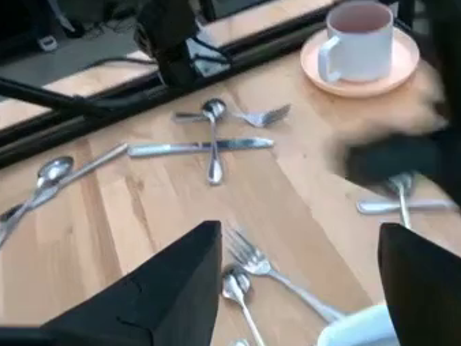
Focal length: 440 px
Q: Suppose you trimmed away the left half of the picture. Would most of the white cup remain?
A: yes
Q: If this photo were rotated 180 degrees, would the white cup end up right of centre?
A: no
